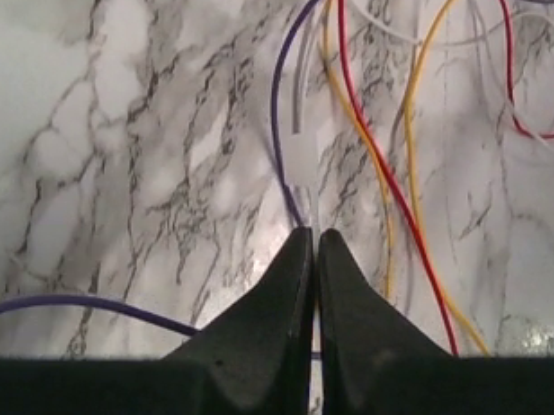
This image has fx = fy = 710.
[INFO] which farther the spot at (250,15) vs the spot at (394,128): the spot at (394,128)
[INFO] 3D dist the spot at (499,317) to the spot at (137,36): 0.169 m
[INFO] distance from camera to the spot at (518,230): 0.278 m
[INFO] further back: the spot at (499,317) or the spot at (178,158): the spot at (499,317)
[INFO] the spot at (394,128)–the spot at (250,15) distance: 0.066 m
